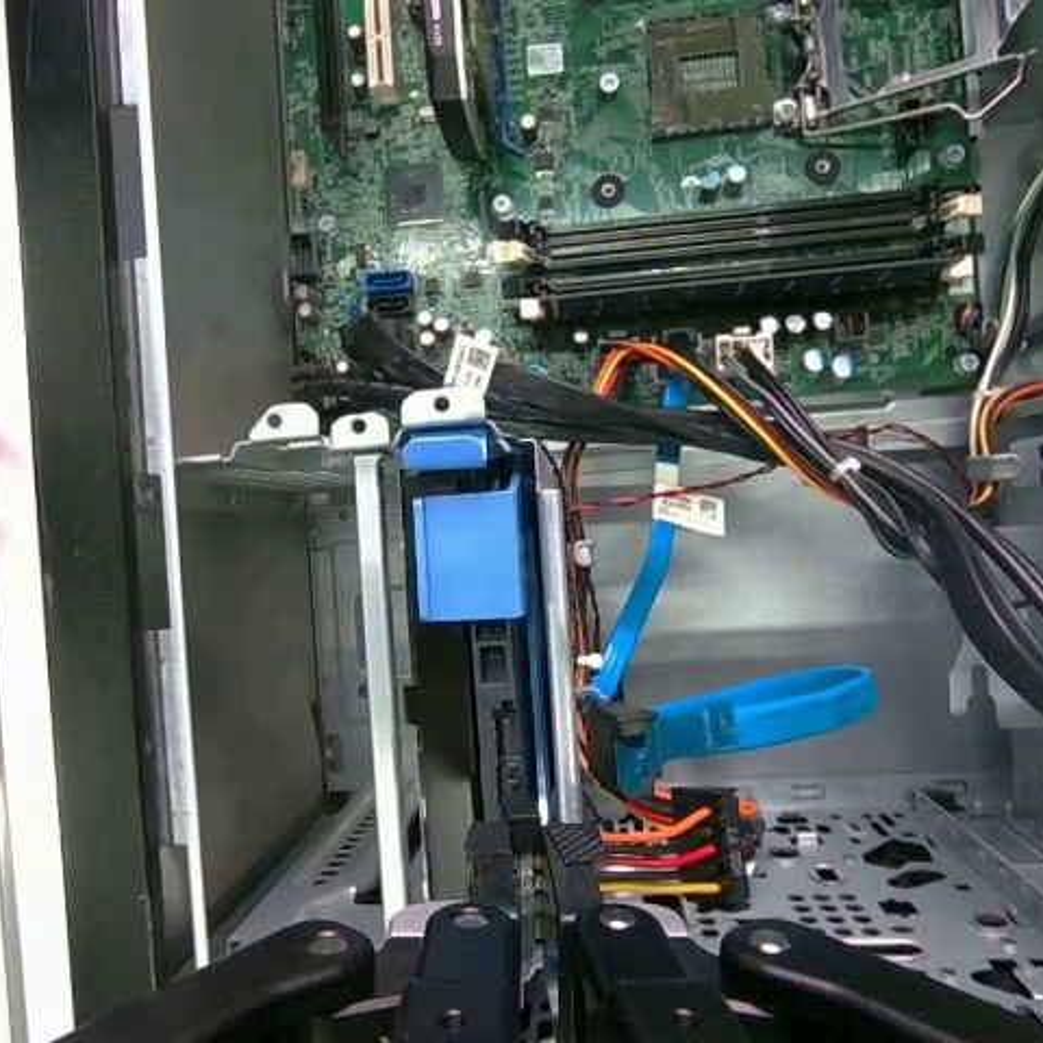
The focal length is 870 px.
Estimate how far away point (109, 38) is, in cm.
17.5
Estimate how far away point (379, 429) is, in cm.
17.9
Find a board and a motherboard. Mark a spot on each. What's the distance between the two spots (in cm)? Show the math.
Board: pixel (394, 205), depth: about 32.1 cm
Motherboard: pixel (553, 179), depth: about 31.4 cm
Offset across the image: about 5.9 cm
Depth offset = 32.1 - 31.4 = 0.7 cm
Total distance = sqrt(offset across the image^2 + depth offset^2) = sqrt(5.9^2 + 0.7^2) = 5.9 cm
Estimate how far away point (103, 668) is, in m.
0.17
